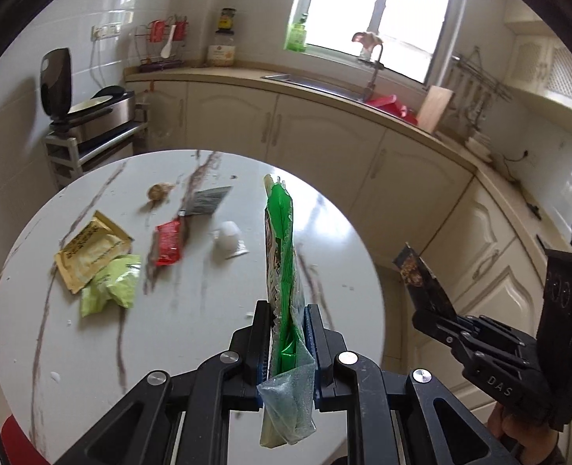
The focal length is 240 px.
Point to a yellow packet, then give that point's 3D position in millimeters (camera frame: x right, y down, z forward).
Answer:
(89, 255), at (-284, 29, 292)

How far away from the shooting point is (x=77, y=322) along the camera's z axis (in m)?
0.23

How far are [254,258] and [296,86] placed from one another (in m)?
0.81

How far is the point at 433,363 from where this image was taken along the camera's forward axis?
27.98 inches

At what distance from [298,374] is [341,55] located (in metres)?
1.58

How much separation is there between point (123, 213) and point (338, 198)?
35.33 inches

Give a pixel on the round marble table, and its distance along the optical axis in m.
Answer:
[191, 320], 0.279 m

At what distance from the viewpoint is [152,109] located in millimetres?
1052

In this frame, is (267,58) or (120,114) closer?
(120,114)

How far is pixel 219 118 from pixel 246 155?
20.9 centimetres

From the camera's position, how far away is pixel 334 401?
0.07 meters

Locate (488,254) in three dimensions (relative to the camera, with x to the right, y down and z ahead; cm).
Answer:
(66.3, 5.9, 65.1)

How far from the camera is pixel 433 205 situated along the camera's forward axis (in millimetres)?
977

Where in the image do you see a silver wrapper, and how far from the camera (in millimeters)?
(206,202), 405 millimeters

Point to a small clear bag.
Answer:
[228, 242]

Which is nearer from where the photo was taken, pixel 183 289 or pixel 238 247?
pixel 183 289

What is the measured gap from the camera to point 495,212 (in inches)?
25.96

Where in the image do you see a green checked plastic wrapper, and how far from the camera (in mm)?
[281, 257], 99 mm

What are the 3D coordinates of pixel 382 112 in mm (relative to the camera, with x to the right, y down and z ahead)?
(382, -485, 903)

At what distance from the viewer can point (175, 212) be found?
41.0 cm

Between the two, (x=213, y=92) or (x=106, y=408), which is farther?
(x=213, y=92)

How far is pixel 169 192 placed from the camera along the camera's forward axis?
0.45 metres

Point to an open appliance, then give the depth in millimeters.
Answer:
[89,112], 689 millimeters
